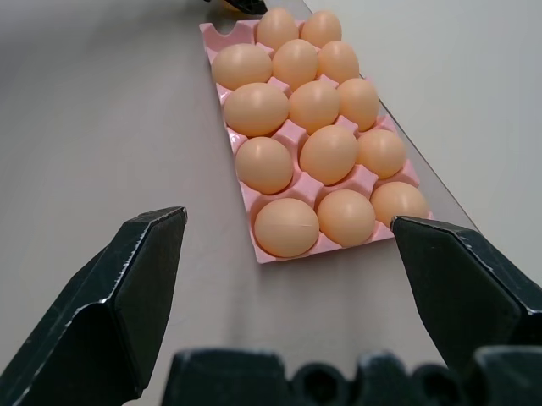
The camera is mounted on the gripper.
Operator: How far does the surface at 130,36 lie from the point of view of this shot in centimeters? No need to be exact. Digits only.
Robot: 32
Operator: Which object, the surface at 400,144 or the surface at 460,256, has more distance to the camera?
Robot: surface at 400,144
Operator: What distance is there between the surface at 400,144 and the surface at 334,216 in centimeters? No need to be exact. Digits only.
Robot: 8
